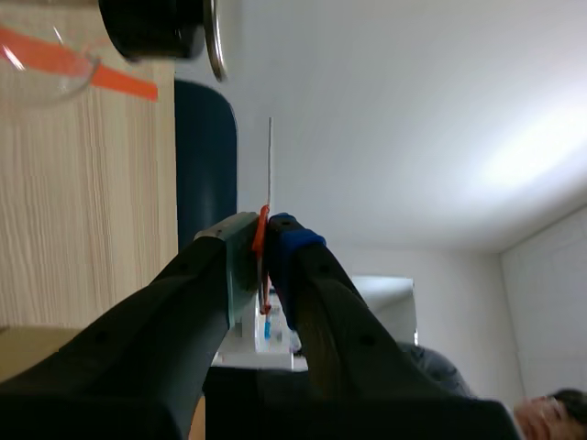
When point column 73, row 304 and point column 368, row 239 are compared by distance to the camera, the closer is point column 73, row 304.
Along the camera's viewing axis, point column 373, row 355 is 6.3 centimetres out.
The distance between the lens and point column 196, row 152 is 56.7 centimetres.
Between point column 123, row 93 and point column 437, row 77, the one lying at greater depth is point column 437, row 77.
